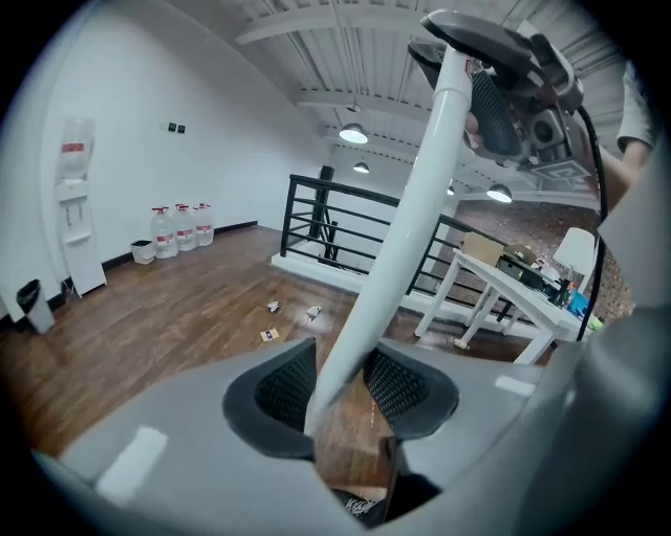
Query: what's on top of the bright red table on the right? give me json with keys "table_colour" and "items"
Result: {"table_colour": "white, not red", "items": ["brown cardboard box", "assorted clutter"]}
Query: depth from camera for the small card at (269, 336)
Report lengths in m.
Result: 0.88 m
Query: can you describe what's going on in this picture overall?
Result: it's a fisheye view of a bright indoor room with a wooden floor, white walls and a railing. a gripper in the foreground has a long pole between its jaws, and another gripper-like device is at the pole's upper end. there are water bottles by the wall, a cluttered table on the right and a few small bits on the floor.
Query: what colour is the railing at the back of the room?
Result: black
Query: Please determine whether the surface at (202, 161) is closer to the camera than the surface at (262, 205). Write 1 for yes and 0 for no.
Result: 1
